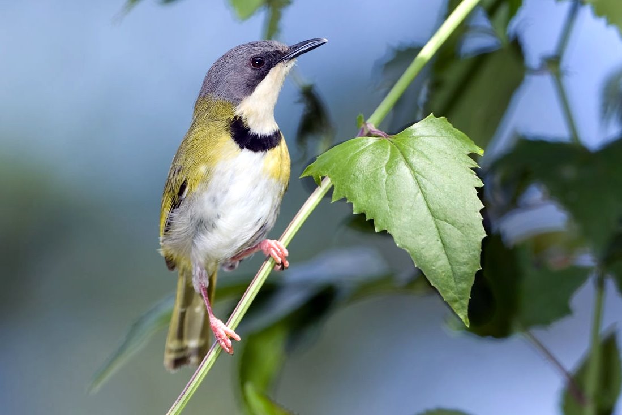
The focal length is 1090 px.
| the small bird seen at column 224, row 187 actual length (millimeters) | 121 |
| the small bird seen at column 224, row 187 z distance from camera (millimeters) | 382 |
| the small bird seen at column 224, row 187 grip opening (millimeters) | 40 |
